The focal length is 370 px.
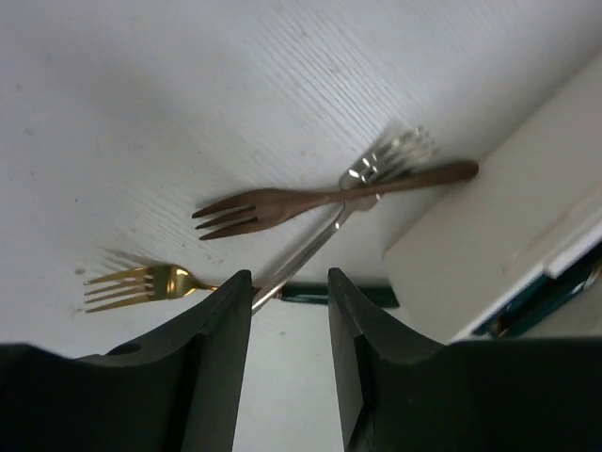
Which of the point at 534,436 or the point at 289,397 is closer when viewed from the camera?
the point at 534,436

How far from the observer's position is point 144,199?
20.1 cm

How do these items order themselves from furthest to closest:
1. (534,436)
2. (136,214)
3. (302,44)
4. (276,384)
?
(276,384)
(136,214)
(302,44)
(534,436)

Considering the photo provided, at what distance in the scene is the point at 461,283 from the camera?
0.574 ft

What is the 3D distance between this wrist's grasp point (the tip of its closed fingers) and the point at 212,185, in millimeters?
83

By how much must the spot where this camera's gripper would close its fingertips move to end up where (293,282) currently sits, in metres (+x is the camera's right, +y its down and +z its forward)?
(-0.001, 0.014, 0.087)

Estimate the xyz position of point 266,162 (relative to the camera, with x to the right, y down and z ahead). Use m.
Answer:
(-0.020, -0.036, 0.203)

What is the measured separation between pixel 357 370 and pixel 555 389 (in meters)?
0.036

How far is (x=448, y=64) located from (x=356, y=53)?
0.051 m

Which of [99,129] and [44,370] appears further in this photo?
[99,129]

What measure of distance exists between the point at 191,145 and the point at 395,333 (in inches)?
6.01

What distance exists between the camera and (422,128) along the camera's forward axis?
0.209 metres

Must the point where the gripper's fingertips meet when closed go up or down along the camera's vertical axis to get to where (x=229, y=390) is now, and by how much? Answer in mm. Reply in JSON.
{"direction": "down", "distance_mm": 24}

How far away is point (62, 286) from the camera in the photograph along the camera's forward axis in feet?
0.702

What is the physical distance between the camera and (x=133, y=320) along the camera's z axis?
0.230 meters

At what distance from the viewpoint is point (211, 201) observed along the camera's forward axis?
208 mm

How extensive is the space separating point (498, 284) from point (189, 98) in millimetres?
168

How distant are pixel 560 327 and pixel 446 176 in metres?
0.145

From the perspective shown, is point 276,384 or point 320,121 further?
point 276,384

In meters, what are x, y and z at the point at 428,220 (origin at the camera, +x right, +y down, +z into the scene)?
(0.076, -0.005, 0.226)

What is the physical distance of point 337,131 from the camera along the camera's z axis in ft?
0.665

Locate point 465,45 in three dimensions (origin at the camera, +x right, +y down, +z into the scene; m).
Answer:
(0.086, -0.097, 0.195)

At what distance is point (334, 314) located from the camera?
11.4 centimetres

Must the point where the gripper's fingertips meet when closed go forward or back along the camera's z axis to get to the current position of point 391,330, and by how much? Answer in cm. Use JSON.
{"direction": "back", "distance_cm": 6.5}

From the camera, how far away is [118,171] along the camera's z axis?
19.3 centimetres

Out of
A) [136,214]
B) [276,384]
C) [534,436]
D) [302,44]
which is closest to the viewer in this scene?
[534,436]

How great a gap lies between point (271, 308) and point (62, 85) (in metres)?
0.166
